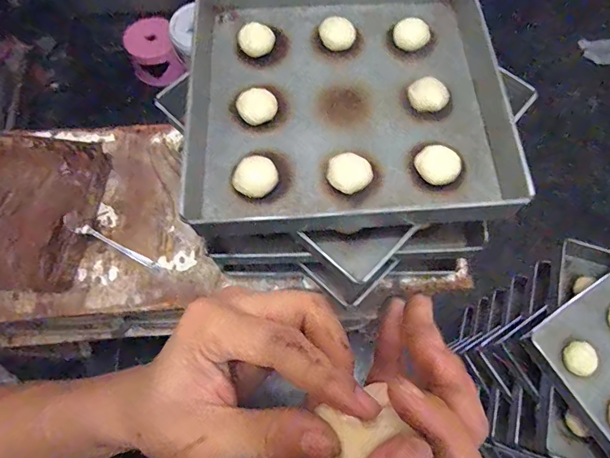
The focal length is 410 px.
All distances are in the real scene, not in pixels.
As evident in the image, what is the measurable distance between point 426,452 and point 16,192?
86.6 cm

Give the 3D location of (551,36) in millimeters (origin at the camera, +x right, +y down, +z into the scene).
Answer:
(1076, -839, 1699)

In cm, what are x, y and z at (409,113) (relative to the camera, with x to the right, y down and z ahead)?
(15.1, -16.5, 57.2)

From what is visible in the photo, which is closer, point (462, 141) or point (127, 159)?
point (462, 141)

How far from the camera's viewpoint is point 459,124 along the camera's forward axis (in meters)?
0.557

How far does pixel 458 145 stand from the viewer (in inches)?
21.37

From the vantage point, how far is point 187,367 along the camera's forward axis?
0.195m

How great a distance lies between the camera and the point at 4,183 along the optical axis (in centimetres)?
78.8

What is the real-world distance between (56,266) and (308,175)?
1.721ft

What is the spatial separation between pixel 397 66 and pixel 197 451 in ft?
1.938

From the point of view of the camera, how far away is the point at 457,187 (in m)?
0.521

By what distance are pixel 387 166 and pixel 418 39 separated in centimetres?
22.7

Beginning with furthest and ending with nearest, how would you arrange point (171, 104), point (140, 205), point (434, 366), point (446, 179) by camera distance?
point (140, 205) → point (171, 104) → point (446, 179) → point (434, 366)

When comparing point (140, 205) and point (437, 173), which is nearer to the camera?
point (437, 173)

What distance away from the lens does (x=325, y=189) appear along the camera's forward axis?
0.538 metres

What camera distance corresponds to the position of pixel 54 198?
81.4 centimetres

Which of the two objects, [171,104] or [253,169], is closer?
[253,169]

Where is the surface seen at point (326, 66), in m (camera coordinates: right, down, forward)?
(0.034, -0.247, 0.614)

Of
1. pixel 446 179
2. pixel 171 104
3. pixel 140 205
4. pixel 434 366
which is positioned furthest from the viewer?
pixel 140 205

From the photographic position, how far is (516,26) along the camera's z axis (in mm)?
1761

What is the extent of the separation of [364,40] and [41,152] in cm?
62.3

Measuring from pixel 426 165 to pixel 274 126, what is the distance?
21.5cm

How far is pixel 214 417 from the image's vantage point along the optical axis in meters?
0.191
